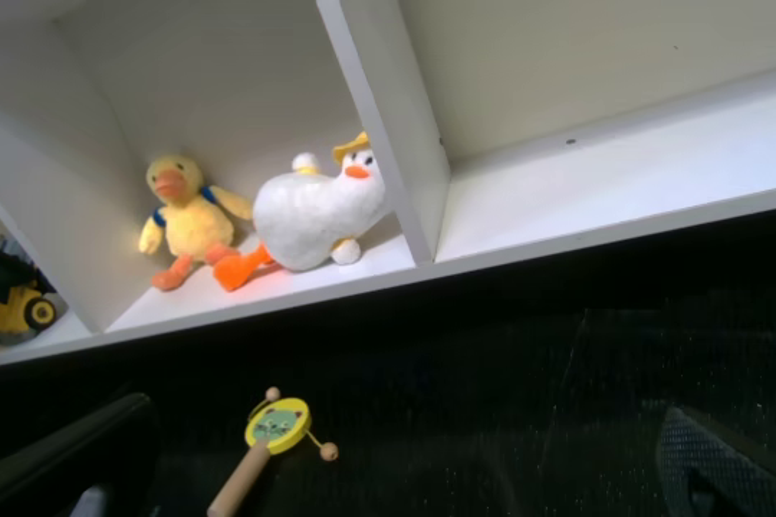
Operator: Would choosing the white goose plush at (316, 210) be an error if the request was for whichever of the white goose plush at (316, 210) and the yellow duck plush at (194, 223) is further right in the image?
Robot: no
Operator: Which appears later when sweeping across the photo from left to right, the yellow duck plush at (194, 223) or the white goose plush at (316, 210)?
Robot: the white goose plush
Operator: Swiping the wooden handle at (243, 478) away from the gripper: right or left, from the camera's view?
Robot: left
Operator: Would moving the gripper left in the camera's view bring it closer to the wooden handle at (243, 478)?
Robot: yes
